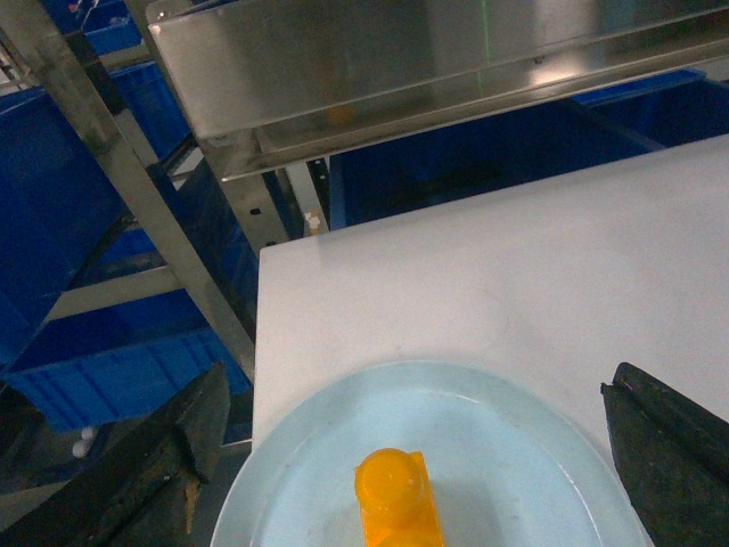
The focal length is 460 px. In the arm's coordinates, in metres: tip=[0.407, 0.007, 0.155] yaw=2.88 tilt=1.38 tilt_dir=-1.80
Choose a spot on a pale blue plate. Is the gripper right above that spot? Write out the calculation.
Pale blue plate: at (517, 479)
Where the gripper would land: below the image
Error right in the image ≈ 0.032 m
Error up in the image ≈ 0.040 m
Image right, in the arm's axes = (cos(yaw), sin(yaw)) = (cos(2.88), sin(2.88)) = (-0.966, 0.259)
Image up, in the arm's axes = (-sin(yaw), cos(yaw)) = (-0.259, -0.966)
Move = error right × image right + error up × image up = 0.032 × (-0.966, 0.259) + 0.040 × (-0.259, -0.966) = (-0.041, -0.030) m
New position = tip + move = (0.407, 0.007) + (-0.041, -0.030) = (0.366, -0.023) m
Distance to move = √((-0.041)² + (-0.030)²) = 0.051 m
Lined up (within 0.02 m)? 0.051 ≥ 0.02, so no
